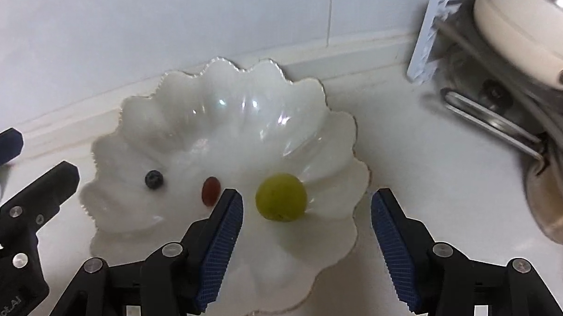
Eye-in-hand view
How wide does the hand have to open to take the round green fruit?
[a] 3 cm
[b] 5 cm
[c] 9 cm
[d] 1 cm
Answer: [b] 5 cm
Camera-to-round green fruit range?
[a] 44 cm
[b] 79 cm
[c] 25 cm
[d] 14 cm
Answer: [c] 25 cm
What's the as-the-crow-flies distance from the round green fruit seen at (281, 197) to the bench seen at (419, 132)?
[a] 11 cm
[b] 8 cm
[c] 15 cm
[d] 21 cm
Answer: [d] 21 cm
